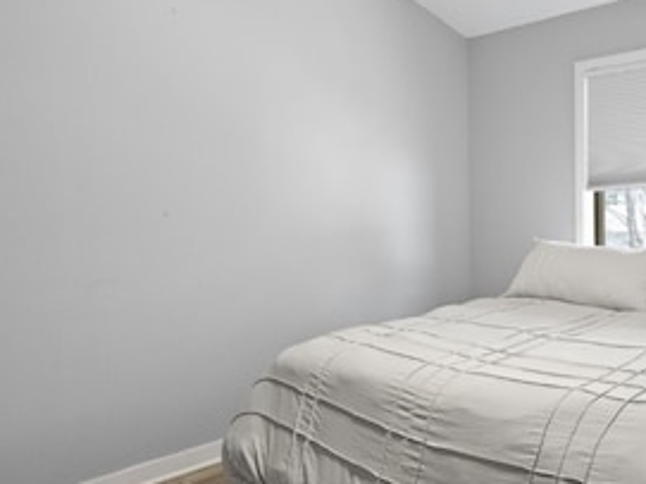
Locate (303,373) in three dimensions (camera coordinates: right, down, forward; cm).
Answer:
(-3, 42, 210)

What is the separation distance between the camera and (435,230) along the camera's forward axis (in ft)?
12.7

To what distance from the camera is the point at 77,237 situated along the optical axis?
2.73 metres

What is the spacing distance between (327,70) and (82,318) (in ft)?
5.36

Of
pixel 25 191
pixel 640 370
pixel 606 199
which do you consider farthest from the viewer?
pixel 606 199

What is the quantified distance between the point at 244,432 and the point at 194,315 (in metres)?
0.85

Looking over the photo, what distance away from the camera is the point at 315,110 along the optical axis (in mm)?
3341

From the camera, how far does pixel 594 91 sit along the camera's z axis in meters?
3.31

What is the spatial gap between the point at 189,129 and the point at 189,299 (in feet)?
2.41

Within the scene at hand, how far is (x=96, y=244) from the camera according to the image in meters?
2.77

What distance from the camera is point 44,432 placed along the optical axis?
267cm

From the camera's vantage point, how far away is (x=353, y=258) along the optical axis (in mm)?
3508

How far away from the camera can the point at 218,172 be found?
3.04 meters

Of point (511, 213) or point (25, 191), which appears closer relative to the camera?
point (25, 191)

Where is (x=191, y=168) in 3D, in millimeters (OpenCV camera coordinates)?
(-518, -323, 2970)

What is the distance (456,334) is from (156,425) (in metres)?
1.42

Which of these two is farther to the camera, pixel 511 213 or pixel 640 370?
pixel 511 213

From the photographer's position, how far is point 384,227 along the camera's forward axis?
363 cm

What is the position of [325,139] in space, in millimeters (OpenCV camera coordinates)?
(49, -534, 3375)

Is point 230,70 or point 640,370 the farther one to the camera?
point 230,70

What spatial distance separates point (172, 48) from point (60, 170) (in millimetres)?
682

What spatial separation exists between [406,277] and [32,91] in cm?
203

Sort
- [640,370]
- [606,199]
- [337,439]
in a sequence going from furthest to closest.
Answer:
[606,199] > [337,439] > [640,370]
